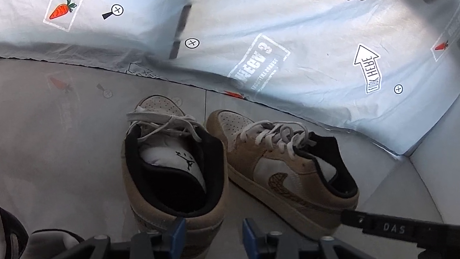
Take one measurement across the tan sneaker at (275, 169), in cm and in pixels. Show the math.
Actual size ≈ 11.3 cm
Endpoints: (255, 197), (306, 129)
Apparent size = sqrt((306 - 255)^2 + (197 - 129)^2) = 85 px
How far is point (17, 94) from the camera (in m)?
0.30
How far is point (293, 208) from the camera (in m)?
0.29
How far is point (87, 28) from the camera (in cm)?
41.7
